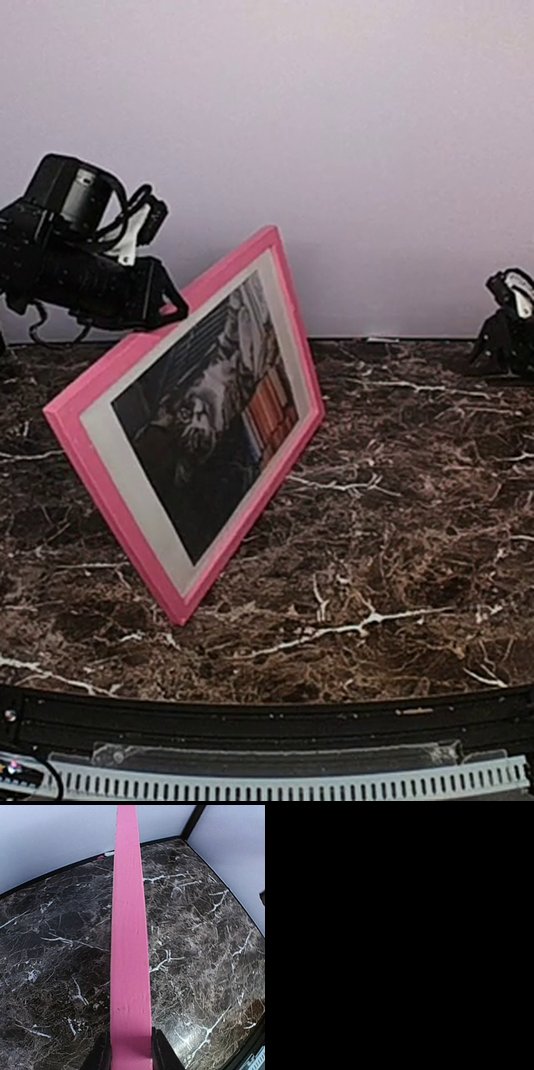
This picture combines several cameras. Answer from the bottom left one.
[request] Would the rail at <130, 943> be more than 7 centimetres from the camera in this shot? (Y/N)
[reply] Y
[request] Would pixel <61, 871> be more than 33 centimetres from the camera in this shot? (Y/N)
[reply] Y
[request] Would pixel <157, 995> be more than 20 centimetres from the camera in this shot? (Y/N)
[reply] Y
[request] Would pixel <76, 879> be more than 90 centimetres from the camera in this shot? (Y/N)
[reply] N
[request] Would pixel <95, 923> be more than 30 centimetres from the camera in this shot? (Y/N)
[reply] Y
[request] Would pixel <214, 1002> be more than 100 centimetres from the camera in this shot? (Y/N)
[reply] N
